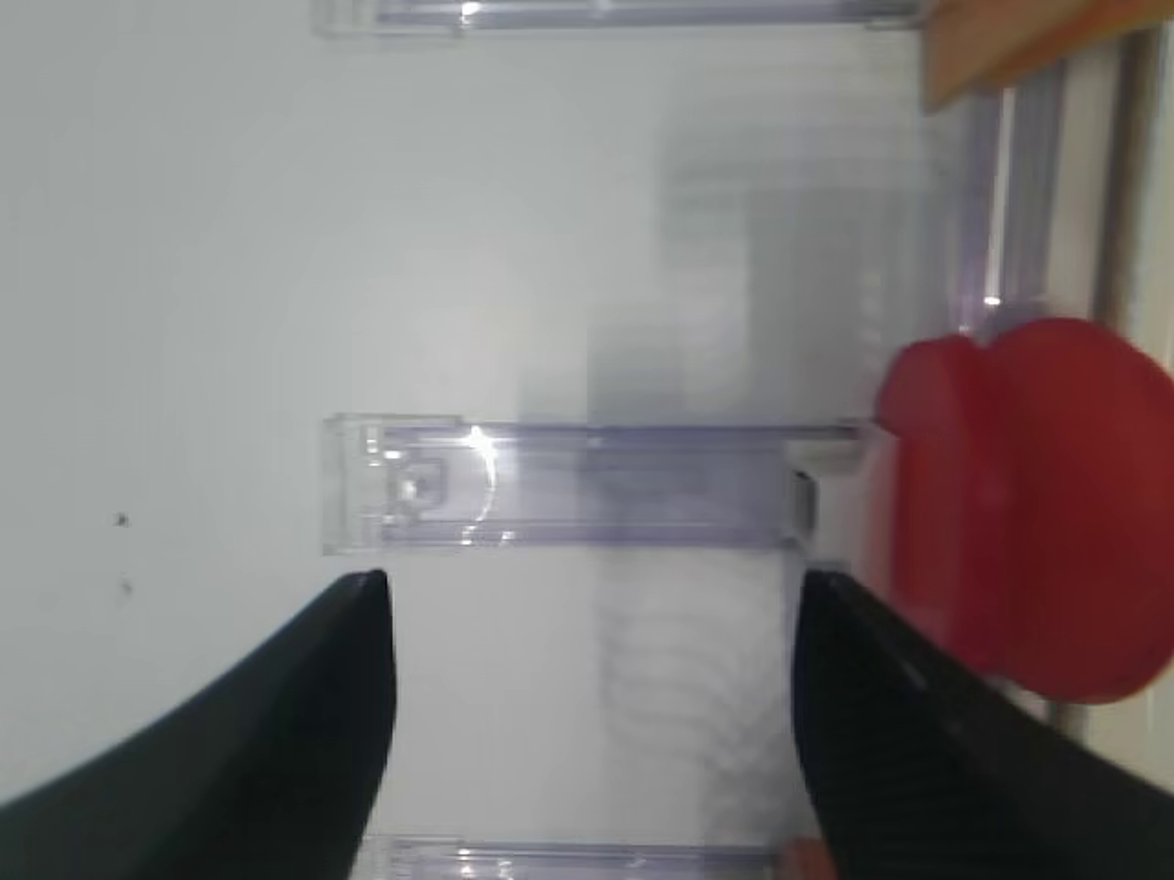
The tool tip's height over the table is 13 centimetres.
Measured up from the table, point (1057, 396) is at 6 centimetres.
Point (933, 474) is 7 centimetres above the table.
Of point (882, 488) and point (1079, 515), point (882, 488) is lower.
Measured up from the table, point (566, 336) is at 0 centimetres.
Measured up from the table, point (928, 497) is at 7 centimetres.
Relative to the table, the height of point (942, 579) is 7 centimetres.
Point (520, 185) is 0 centimetres above the table.
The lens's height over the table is 25 centimetres.
